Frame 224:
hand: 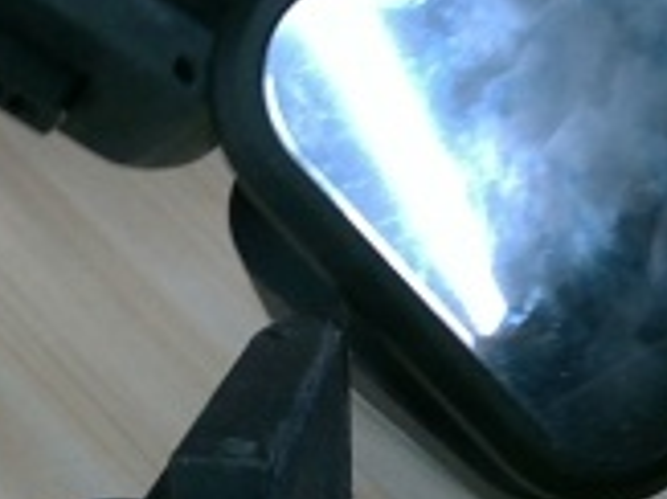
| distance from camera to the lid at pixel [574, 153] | 102 mm |
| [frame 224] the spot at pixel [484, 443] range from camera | 100 mm |
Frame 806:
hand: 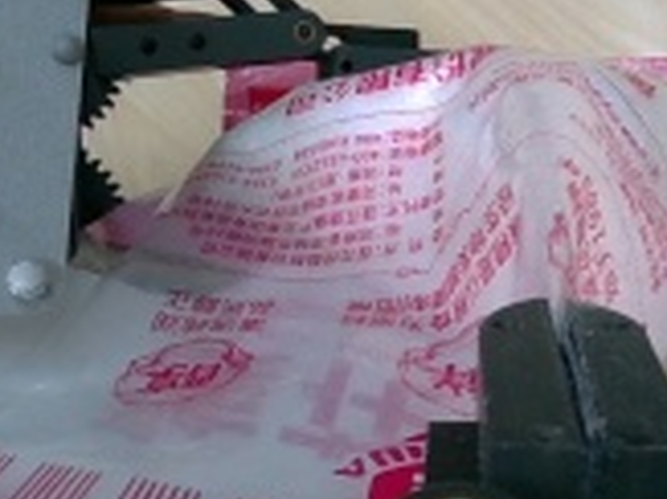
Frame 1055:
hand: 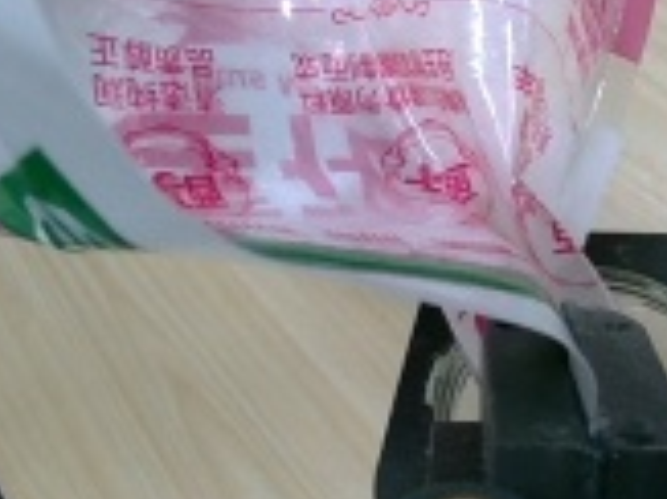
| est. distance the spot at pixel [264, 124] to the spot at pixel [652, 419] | 71 mm |
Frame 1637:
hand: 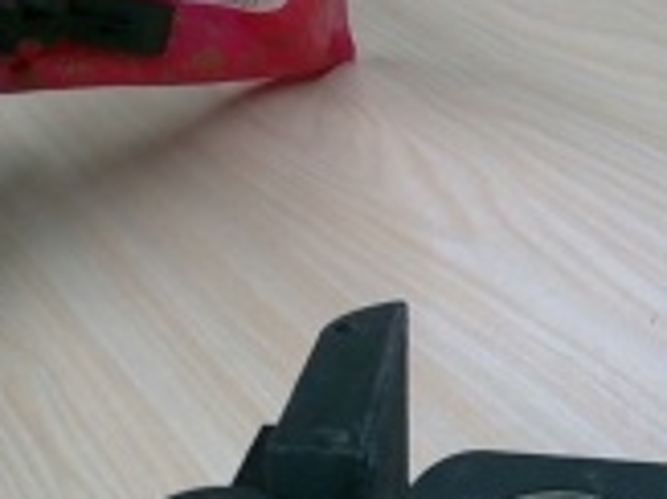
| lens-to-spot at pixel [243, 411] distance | 325 mm |
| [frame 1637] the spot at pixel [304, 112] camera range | 427 mm |
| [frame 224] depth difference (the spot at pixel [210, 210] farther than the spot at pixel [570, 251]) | 127 mm |
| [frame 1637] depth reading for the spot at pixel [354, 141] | 403 mm |
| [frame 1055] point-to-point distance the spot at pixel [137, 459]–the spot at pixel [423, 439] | 154 mm |
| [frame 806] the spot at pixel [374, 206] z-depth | 173 mm |
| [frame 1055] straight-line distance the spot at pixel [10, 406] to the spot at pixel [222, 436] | 88 mm |
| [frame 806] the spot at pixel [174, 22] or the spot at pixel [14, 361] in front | The spot at pixel [14, 361] |
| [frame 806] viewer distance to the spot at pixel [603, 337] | 97 mm |
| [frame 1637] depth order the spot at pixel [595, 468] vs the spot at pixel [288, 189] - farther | The spot at pixel [288, 189] |
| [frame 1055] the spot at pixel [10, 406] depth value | 332 mm |
